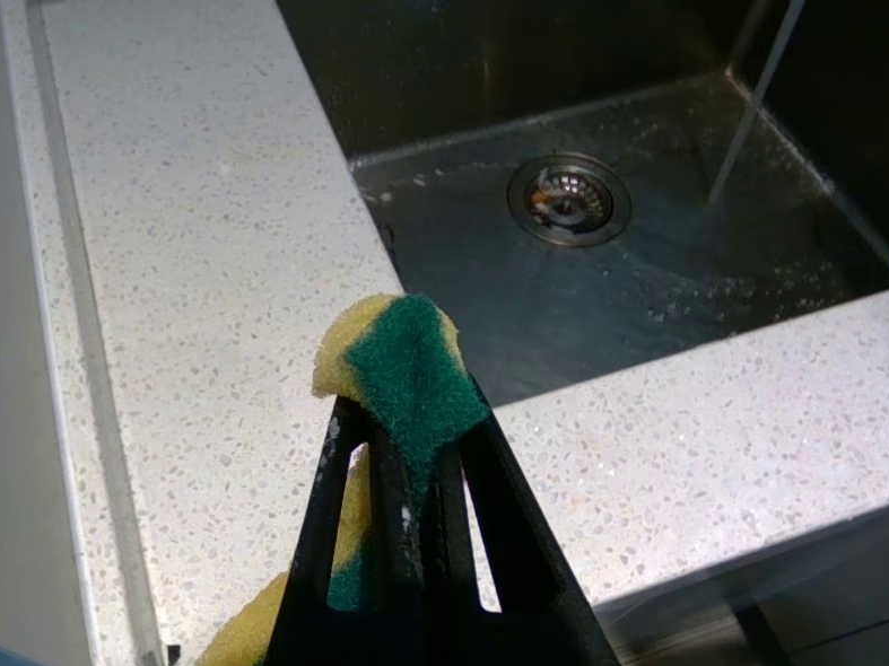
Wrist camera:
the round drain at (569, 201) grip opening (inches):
4.5
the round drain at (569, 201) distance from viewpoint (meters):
0.678
